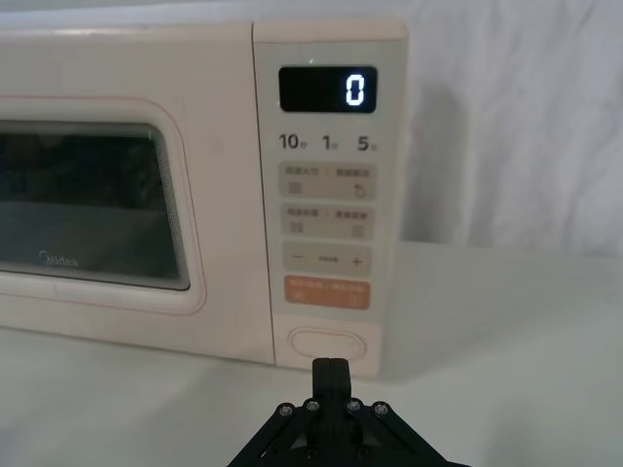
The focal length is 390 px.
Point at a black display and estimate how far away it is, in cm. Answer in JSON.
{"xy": [325, 89], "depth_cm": 20.4}
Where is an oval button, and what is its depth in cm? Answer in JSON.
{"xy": [312, 342], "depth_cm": 28.4}
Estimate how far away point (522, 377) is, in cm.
30.7
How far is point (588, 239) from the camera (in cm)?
55.1
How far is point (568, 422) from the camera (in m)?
0.270
